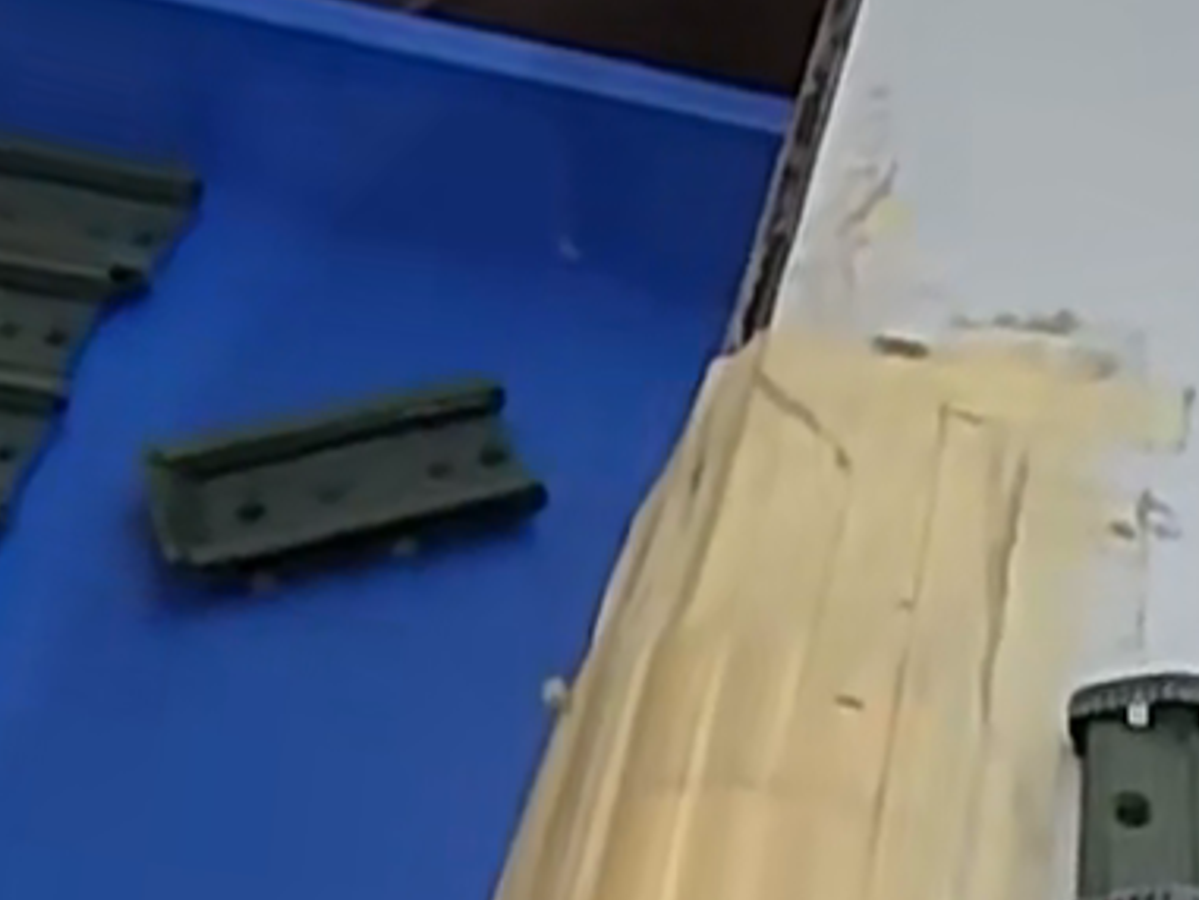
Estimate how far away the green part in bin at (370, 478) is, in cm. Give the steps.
Opposite edges: (148, 523), (514, 442)
True size ≈ 9.8 cm
Size in the image = √((514 - 148)² + (523 - 442)²) = 375 px
Focal length ≈ 2330 px
Depth = focal length × true size / size in the image = 2330 × 9.8 / 375 = 60.9 cm
